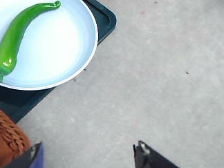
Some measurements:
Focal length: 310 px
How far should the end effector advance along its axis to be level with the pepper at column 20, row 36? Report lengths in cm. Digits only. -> 35.5
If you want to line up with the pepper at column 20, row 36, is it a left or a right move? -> left
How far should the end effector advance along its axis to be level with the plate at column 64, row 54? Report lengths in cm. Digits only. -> 35.8
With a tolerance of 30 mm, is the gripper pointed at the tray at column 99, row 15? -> Yes.
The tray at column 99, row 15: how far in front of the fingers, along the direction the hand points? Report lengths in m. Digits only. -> 0.424
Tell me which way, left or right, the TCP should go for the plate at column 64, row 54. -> left
